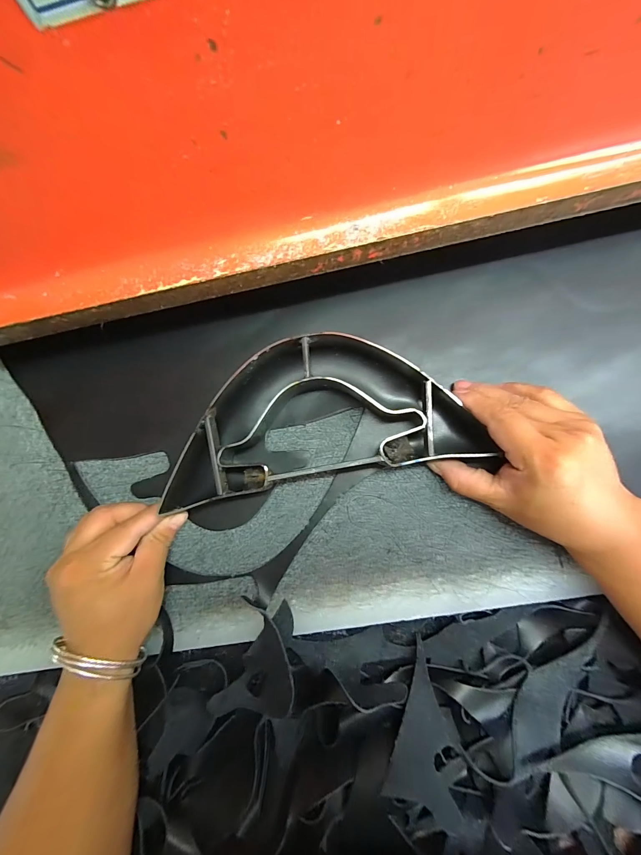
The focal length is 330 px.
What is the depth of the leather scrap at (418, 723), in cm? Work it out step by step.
Opposite edges: (419, 636), (431, 813)
Actual size: about 13.7 cm
Apparent size = sqrt((431 - 419)^2 + (813 - 636)^2) = 177 px
Distance from the camera = focal length * actual size / apparent size = 330 * 13.7 / 177 = 25.5 cm
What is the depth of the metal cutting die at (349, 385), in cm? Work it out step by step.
Opposite edges: (160, 500), (502, 454)
Actual size: about 28.2 cm
Apparent size = sqrt((502 - 160)^2 + (500 - 454)^2) = 345 px
Distance from the camera = focal length * actual size / apparent size = 330 * 28.2 / 345 = 27.0 cm
